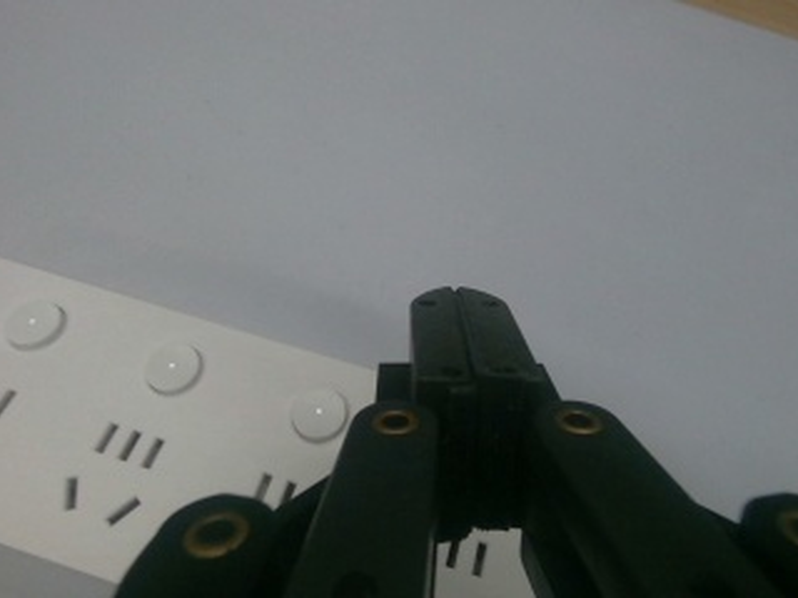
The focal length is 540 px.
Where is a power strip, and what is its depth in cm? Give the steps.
Position in the image: (76, 409)
Endpoints: (57, 562), (136, 302)
Size in the image = sqrt((136 - 57)^2 + (562 - 302)^2) = 272 px
True size ≈ 6.7 cm
Depth = focal length * true size / size in the image = 540 * 6.7 / 272 = 13.3 cm
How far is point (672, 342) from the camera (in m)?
0.201
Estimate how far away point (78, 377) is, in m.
0.142
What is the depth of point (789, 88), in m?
0.289
